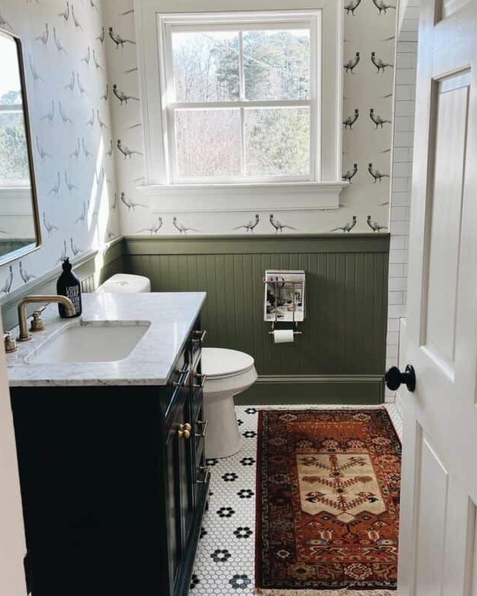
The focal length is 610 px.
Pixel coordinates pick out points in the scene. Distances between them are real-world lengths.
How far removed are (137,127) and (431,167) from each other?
2.33m

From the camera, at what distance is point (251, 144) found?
3.33 metres

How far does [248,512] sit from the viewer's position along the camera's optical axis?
8.37 ft

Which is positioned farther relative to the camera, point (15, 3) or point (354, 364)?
point (354, 364)

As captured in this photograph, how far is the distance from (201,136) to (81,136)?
75cm

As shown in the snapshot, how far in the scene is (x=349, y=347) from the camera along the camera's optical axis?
3506mm

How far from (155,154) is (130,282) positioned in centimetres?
74

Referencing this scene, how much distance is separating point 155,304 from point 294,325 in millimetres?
1376

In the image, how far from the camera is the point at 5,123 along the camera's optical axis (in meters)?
2.02

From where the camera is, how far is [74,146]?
8.93ft

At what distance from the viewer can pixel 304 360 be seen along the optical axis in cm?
354

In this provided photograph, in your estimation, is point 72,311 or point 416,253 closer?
point 416,253

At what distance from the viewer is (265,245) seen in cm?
342

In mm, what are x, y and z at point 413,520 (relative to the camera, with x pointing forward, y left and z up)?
(1470, -421, -535)

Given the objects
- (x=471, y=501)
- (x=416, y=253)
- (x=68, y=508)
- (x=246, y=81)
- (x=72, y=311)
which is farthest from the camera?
(x=246, y=81)

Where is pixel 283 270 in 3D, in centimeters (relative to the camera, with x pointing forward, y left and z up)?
(342, -25, 15)

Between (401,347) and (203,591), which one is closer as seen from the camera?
(203,591)

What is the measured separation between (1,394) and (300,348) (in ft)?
9.58

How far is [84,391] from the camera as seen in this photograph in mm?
1572

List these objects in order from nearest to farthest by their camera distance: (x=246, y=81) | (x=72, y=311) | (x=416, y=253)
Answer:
(x=416, y=253) → (x=72, y=311) → (x=246, y=81)

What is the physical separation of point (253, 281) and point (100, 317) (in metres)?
1.46

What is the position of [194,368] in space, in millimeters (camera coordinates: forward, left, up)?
(2243, 160, -256)

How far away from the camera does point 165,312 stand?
2160 millimetres
